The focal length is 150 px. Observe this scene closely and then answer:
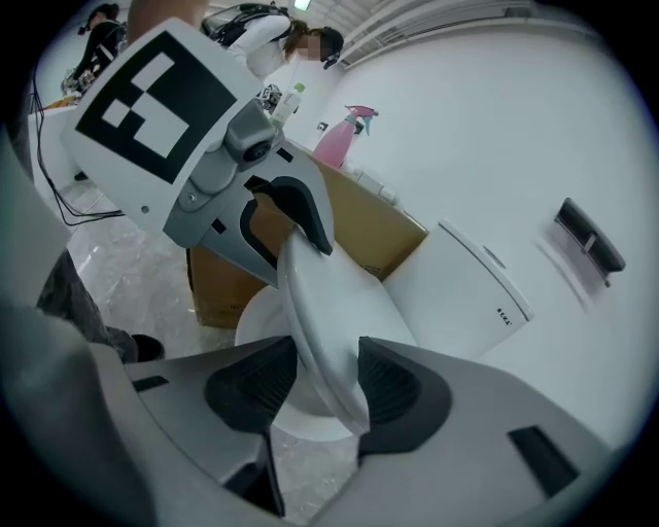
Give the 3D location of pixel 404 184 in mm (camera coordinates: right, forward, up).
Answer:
(453, 804, 455)

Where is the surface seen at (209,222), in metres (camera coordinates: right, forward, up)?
(-0.080, 0.090, 0.027)

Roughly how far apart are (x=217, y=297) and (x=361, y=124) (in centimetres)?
185.2

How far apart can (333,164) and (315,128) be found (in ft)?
9.22

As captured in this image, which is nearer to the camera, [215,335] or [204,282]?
[204,282]

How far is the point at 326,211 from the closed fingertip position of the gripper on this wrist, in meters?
0.11

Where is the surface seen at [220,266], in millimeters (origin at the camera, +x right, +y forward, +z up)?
(-266, 345, -10)

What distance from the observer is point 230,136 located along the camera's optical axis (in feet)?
0.20

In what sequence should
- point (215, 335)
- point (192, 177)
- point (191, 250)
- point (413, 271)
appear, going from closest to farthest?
point (192, 177), point (191, 250), point (413, 271), point (215, 335)

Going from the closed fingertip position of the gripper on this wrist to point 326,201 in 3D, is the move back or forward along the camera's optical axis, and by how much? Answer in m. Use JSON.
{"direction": "forward", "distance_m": 0.039}

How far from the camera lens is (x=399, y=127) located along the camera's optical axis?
0.87 m

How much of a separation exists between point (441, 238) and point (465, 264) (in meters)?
0.10

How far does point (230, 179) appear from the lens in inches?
3.11

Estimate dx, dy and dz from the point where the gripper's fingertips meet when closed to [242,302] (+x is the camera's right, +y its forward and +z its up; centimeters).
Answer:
(-26.3, 34.7, -7.6)

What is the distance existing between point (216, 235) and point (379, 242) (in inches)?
16.71

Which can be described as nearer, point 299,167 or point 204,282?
point 299,167

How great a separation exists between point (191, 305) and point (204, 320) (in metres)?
0.12

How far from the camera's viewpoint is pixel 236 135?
2.39 inches

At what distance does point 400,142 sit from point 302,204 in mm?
1174

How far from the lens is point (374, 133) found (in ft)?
3.57

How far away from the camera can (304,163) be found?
0.12 m

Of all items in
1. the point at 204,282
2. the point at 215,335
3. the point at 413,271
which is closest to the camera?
the point at 204,282

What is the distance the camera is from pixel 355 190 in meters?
0.31

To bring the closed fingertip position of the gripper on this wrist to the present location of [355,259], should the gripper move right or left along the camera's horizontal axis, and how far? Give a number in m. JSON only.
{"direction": "right", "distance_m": 0.095}

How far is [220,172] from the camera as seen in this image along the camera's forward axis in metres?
0.07

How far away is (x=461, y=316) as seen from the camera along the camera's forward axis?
307mm

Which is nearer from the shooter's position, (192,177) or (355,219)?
(192,177)
